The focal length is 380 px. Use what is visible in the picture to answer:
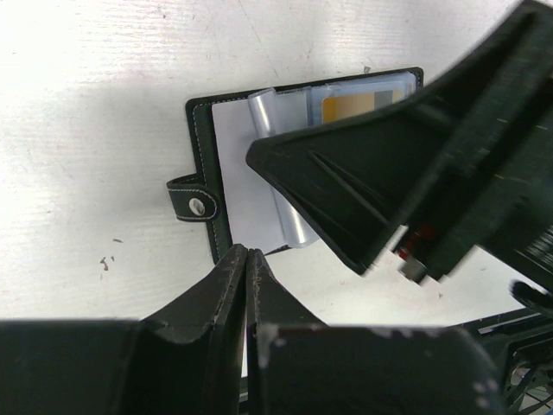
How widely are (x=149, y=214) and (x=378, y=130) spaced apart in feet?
0.454

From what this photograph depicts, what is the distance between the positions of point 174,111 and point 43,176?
7.7 cm

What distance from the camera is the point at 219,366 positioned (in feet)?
0.238

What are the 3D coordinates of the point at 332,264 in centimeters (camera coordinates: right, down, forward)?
(4.1, 4.3, 28.1)

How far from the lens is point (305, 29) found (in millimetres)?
219

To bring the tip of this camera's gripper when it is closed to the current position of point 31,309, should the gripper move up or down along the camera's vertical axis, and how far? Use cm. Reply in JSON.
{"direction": "down", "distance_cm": 4.0}

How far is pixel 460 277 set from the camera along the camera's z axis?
1.123 feet

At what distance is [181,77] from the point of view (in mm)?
201

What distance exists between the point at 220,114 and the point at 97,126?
6.7 centimetres

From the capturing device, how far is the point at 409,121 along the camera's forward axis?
0.137 m

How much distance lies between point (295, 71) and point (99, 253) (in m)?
0.158

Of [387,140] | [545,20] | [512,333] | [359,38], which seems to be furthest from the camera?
[512,333]

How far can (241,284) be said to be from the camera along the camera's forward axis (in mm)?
117

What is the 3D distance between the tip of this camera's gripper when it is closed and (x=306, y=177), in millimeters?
44

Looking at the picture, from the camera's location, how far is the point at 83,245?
20.8 cm

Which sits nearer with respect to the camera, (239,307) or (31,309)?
(239,307)

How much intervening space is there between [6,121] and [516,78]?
8.30 inches

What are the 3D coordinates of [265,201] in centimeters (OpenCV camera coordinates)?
(-0.7, -0.4, 24.2)

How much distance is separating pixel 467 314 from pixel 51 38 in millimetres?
392

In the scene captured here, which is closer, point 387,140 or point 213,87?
point 387,140

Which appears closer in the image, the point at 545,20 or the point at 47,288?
the point at 545,20

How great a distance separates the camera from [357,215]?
0.155 m

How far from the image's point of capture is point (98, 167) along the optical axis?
0.199 m

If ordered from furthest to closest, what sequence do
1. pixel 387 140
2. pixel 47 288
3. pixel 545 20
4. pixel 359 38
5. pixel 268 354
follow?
pixel 359 38 > pixel 47 288 > pixel 387 140 > pixel 545 20 > pixel 268 354

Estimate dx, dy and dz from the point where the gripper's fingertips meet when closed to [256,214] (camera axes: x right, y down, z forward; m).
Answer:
(-0.002, -0.014, 0.094)

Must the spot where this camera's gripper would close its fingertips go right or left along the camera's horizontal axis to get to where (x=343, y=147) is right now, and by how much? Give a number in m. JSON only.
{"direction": "right", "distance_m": 0.039}

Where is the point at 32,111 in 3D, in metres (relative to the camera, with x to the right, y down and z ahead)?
(-0.121, -0.048, 0.179)
